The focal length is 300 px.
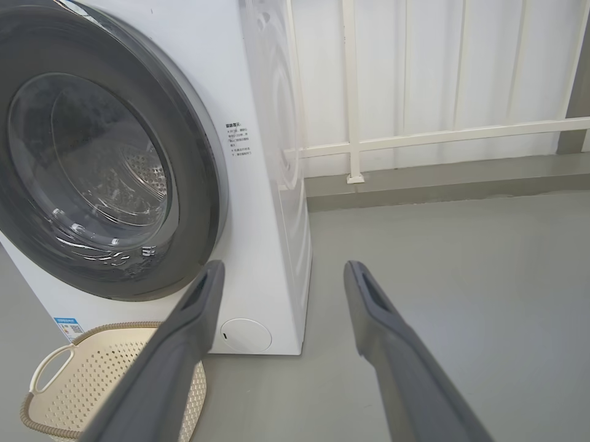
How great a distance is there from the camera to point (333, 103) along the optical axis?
3.821 ft

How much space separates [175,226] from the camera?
0.446 m

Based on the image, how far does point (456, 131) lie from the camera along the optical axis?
118.9 cm

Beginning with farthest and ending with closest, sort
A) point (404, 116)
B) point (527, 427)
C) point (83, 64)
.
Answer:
point (404, 116) → point (527, 427) → point (83, 64)

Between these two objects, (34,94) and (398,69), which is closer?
(34,94)

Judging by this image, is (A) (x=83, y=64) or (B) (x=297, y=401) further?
(B) (x=297, y=401)

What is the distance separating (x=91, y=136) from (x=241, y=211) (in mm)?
276

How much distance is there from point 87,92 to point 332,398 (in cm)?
63.5

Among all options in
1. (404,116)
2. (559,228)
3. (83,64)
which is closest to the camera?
(83,64)

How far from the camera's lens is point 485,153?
1.293 m

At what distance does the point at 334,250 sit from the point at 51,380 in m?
0.762

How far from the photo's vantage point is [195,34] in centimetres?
34.9

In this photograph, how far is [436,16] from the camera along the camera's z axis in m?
1.032

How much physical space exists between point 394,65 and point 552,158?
759 mm

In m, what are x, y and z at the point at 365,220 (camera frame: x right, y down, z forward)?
(0.259, -0.004, 1.145)

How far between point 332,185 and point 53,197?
0.981 meters

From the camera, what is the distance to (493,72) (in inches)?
43.43

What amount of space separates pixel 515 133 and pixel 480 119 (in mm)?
137

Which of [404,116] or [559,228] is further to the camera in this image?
[404,116]

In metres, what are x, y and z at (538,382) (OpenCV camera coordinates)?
(0.403, 0.269, 0.516)

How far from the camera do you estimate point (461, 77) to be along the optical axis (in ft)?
3.635

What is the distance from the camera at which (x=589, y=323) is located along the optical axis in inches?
23.92

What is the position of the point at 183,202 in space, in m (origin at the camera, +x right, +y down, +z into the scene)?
(-0.159, -0.026, 0.420)
